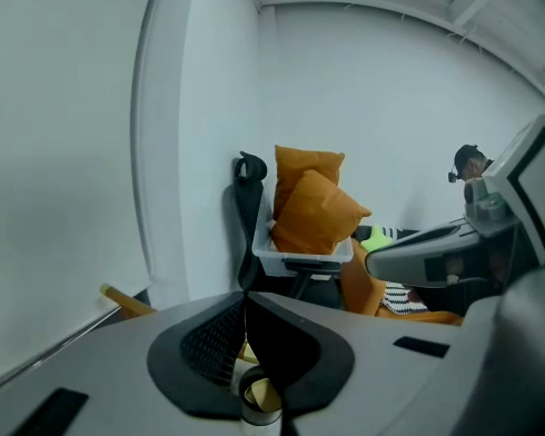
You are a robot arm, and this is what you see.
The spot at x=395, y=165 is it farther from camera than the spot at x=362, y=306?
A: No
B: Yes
B

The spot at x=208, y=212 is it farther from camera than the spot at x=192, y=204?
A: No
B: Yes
B

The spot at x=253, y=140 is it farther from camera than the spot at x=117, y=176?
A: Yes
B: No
A

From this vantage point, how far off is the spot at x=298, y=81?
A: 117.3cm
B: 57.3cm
A

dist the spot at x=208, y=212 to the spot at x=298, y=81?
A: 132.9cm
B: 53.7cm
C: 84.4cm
A

